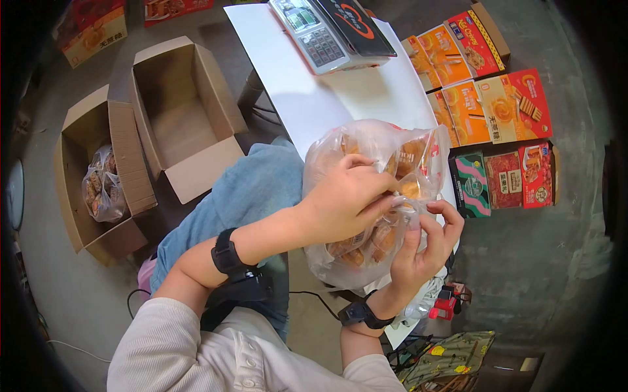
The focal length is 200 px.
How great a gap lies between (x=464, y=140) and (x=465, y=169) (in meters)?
0.214

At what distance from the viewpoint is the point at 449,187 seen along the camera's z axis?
1.027 m

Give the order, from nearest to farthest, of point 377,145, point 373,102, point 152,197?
1. point 377,145
2. point 152,197
3. point 373,102

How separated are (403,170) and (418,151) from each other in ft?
0.146

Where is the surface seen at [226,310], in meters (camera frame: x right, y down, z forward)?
(-0.150, 0.208, 0.281)

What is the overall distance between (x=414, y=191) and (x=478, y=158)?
118.0 cm

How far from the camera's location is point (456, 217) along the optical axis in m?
0.173

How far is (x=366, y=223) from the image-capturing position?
19.9cm

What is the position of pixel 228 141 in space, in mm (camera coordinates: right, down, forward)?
(-256, -151, 563)

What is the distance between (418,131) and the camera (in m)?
0.297

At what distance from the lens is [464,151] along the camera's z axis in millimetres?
1037

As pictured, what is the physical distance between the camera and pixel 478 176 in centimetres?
103.5

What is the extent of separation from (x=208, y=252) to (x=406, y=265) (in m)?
0.231

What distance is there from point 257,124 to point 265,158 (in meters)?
0.589

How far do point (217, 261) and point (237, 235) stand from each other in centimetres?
4.2

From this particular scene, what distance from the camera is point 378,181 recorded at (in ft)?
0.617

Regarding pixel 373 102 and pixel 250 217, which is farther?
pixel 373 102

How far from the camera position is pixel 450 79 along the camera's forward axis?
919mm

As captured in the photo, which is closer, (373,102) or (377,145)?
(377,145)

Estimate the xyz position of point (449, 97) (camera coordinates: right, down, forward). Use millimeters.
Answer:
(854, -587, 939)

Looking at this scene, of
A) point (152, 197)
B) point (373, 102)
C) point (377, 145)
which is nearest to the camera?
point (377, 145)

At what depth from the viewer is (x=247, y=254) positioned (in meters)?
0.218
